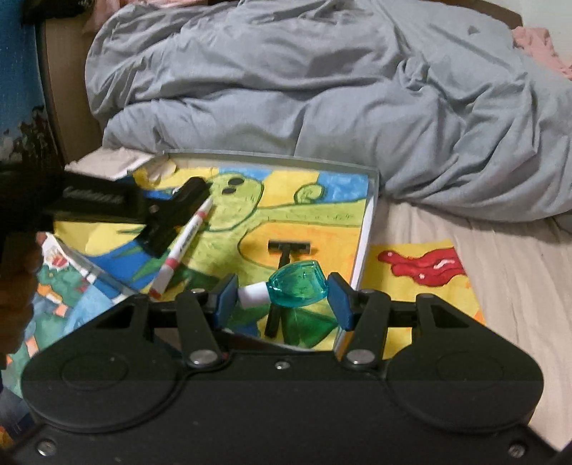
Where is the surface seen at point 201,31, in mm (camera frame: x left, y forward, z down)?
(166, 425, -377)

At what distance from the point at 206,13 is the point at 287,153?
0.576m

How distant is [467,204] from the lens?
0.246 meters

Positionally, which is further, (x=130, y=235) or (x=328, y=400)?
(x=130, y=235)

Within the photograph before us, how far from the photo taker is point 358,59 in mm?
352

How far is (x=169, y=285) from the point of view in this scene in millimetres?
220

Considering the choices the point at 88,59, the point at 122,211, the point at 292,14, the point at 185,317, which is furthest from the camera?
the point at 88,59

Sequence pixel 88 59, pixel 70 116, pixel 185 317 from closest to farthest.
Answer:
1. pixel 185 317
2. pixel 88 59
3. pixel 70 116

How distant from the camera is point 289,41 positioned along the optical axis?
36.4 cm

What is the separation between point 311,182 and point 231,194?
4.14 inches

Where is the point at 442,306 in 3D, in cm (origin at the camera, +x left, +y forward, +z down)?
(-5.5, 7.7, 3.1)

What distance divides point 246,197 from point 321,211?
9.9cm

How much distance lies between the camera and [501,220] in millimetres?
240

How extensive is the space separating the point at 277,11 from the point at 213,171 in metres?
0.352

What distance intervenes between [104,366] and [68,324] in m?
0.225

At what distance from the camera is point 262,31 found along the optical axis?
0.379 meters

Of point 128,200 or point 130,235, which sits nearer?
point 128,200

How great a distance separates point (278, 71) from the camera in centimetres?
37.0

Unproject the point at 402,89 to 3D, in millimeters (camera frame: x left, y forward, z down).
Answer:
(-163, 309, -176)

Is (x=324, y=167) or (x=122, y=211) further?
(x=324, y=167)

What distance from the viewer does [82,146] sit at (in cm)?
95.8

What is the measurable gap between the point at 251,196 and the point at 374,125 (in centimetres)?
17.5

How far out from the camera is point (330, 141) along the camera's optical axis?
0.322m
